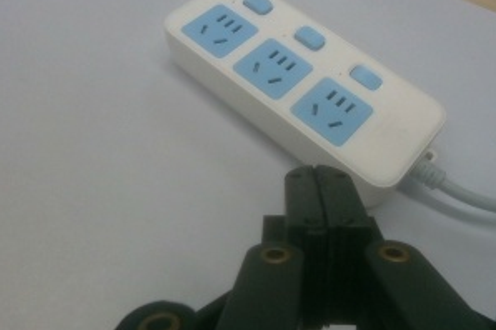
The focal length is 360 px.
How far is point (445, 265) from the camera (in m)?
0.191
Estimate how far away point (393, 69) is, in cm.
25.2
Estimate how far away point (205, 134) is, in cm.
21.5
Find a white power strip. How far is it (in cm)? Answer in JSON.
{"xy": [348, 117], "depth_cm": 19.2}
